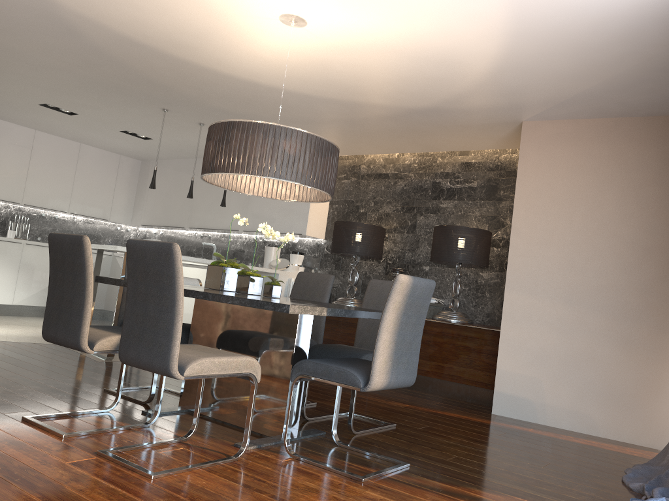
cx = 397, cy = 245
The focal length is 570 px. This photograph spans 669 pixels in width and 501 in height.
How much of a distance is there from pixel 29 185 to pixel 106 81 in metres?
3.41

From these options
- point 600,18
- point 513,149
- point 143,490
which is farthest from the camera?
point 513,149

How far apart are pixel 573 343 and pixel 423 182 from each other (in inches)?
109

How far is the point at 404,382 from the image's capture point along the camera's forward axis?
113 inches

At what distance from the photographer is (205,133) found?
680 centimetres

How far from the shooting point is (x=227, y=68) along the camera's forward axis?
461cm

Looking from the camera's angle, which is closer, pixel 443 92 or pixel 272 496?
pixel 272 496

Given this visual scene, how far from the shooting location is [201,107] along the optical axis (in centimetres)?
578

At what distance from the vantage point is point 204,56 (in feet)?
14.5

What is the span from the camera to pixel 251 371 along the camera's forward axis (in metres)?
2.73

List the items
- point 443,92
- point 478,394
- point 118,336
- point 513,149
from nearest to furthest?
point 118,336, point 443,92, point 478,394, point 513,149

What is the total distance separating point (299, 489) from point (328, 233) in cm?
498

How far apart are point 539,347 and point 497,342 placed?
517 millimetres

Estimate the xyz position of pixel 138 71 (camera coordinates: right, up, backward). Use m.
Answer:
(-2.22, 1.49, -4.93)

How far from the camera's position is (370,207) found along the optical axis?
695cm

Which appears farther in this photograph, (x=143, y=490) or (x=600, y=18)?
(x=600, y=18)

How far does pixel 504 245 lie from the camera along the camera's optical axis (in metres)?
5.95

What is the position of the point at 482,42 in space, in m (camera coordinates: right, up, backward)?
(0.53, 1.27, -3.60)

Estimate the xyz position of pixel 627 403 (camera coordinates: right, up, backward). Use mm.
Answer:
(1711, -1184, -4283)

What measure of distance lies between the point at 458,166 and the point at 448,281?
129cm

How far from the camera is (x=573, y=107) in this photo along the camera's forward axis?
4.50m

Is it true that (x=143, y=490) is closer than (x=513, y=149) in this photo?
Yes

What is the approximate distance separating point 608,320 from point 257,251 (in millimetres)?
4945
